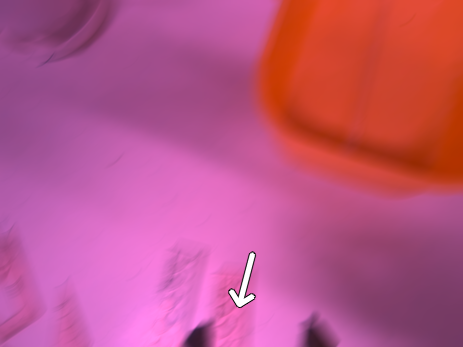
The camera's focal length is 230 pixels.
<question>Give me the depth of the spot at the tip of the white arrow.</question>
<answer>The camera is 189 millimeters from the spot at the tip of the white arrow.</answer>
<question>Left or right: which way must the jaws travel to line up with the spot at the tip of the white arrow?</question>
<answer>Left.</answer>
